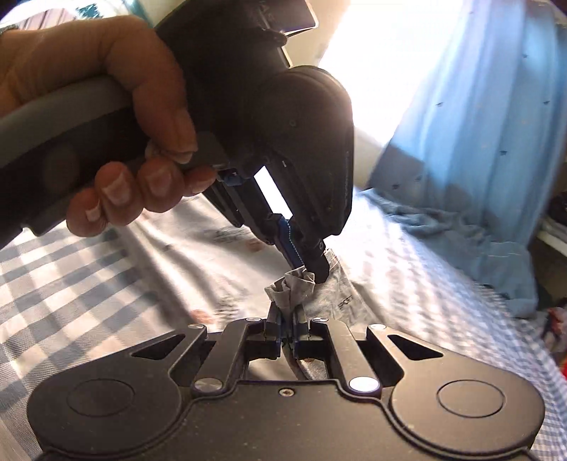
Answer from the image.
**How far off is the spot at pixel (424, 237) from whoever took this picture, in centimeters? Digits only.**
90.1

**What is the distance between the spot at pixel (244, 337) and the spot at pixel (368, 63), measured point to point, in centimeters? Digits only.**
144.8

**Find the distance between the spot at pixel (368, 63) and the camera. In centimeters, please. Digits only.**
108.3

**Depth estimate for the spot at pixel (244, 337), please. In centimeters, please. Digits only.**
8.5

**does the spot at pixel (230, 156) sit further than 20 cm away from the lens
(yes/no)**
No

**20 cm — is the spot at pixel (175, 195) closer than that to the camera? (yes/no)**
Yes

